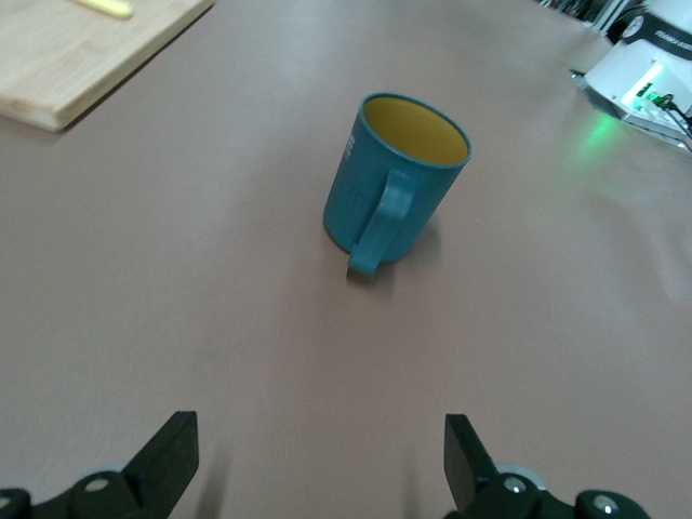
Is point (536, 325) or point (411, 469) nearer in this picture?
point (411, 469)

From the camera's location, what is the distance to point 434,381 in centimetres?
26.5

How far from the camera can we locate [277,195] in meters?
0.33

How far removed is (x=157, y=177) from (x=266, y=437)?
200mm

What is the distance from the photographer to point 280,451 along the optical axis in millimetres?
208

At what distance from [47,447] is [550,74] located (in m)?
0.96

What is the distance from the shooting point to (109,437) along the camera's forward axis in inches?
7.42

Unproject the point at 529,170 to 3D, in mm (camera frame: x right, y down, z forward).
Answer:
(219, -114, 507)

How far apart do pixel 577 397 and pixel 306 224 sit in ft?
0.77

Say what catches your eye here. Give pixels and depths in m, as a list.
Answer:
- dark teal cup [397, 191]: 0.249 m
- brown table [196, 281]: 0.256 m
- wooden cutting board [76, 55]: 0.336 m

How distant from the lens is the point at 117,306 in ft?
0.75

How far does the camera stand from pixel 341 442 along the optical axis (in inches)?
8.69

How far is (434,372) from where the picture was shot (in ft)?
0.88

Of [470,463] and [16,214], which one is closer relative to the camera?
[470,463]

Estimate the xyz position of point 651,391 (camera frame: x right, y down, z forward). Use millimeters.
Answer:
(235, 99, 323)

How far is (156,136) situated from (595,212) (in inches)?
18.71

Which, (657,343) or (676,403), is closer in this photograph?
(676,403)

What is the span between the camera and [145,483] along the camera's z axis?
0.11 meters
